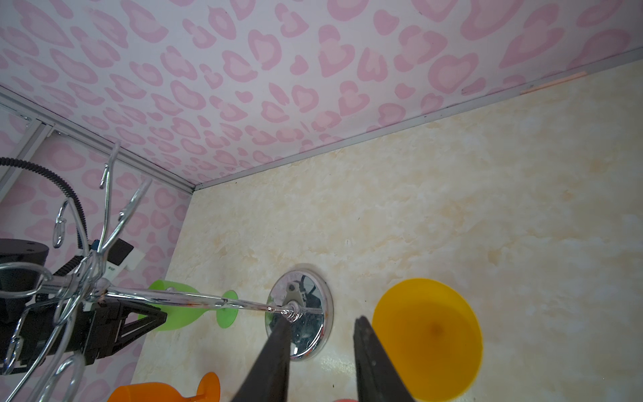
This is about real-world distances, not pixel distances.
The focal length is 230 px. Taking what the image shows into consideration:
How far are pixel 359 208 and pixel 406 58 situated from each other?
0.255 m

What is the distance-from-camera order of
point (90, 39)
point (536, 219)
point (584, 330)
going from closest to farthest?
point (584, 330) < point (536, 219) < point (90, 39)

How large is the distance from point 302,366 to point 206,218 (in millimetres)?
528

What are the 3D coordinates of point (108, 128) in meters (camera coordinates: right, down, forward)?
(-0.591, -0.194, 0.630)

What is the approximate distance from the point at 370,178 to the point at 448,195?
0.144 m

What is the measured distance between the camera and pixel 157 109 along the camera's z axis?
54.8 cm

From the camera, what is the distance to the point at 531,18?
1.002 feet

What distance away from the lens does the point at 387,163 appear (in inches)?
17.64

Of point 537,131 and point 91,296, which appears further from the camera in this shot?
point 537,131

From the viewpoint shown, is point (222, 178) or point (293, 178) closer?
point (293, 178)

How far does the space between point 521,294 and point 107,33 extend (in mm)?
747

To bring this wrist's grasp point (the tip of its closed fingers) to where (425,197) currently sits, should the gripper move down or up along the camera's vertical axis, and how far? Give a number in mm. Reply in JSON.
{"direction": "up", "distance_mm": 59}

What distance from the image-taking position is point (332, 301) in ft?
1.324

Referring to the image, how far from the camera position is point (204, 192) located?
31.48 inches

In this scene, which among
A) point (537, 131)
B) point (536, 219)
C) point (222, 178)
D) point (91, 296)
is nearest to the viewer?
point (91, 296)

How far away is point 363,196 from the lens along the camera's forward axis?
451 millimetres

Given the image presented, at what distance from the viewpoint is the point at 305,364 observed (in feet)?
1.273

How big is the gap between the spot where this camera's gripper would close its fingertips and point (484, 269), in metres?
0.314

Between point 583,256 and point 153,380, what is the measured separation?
0.885 m

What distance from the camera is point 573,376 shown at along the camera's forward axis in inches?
9.31

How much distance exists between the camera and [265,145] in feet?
2.029

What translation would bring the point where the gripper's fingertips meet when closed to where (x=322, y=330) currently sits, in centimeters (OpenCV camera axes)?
(0.6, 15.1, 28.2)

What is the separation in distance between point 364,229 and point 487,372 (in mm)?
240

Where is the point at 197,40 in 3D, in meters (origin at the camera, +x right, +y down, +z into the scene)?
(-0.212, -0.263, 0.390)

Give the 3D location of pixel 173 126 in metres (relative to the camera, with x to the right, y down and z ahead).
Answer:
(-0.386, -0.187, 0.593)

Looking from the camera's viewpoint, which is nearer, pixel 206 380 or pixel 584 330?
pixel 584 330

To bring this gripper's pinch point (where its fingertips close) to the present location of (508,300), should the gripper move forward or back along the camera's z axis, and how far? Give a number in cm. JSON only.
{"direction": "forward", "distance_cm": 19.0}
